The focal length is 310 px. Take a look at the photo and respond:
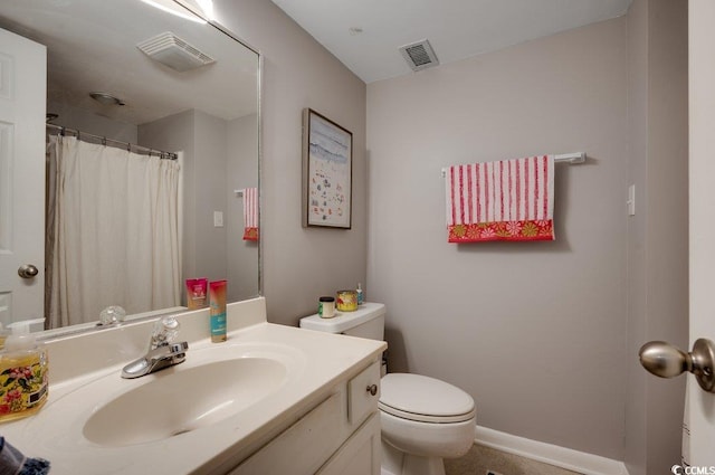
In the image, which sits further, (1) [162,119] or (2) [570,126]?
(2) [570,126]

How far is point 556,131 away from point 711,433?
4.95 feet

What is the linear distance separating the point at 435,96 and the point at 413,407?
1.64 metres

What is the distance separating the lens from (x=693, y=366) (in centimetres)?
38

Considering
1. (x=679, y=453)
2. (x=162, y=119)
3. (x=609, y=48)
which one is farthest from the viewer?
(x=609, y=48)

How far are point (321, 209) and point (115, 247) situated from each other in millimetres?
898

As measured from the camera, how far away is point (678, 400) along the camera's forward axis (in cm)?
114

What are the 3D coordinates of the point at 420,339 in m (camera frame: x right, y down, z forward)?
(0.38, 0.61, 1.85)

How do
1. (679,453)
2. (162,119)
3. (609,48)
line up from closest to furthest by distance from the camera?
(162,119)
(679,453)
(609,48)

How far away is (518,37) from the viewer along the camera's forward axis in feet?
5.15

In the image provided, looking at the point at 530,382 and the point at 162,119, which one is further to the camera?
the point at 530,382

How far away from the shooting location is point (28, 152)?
0.69m

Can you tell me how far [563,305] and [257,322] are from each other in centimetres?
145

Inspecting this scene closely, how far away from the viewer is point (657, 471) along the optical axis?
3.83ft

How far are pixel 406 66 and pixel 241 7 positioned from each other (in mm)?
967

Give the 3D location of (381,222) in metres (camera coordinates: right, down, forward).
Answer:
(0.15, -0.09, 1.98)

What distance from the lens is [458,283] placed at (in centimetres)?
175

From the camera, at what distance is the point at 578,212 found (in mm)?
1506

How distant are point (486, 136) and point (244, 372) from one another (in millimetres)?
1612

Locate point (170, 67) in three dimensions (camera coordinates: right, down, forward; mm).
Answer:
(-602, -546, 992)

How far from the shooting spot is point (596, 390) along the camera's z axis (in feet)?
4.80

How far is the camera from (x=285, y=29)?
4.61 ft

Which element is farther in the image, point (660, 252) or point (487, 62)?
point (487, 62)
